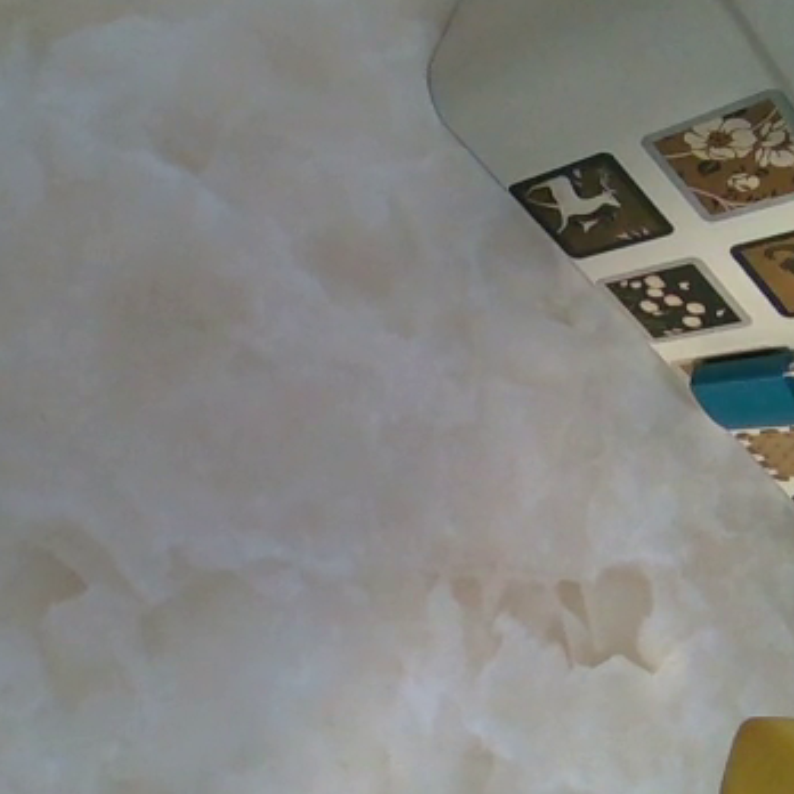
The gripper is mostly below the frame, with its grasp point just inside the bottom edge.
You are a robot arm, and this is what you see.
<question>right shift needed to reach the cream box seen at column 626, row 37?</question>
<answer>yes</answer>
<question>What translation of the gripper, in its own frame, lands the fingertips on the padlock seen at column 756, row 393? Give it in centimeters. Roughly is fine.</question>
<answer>right by 12 centimeters; down by 2 centimeters; forward by 14 centimeters</answer>
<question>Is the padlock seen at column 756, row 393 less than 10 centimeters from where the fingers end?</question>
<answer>no</answer>
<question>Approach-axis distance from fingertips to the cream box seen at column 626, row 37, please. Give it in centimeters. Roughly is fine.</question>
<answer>11 centimeters</answer>
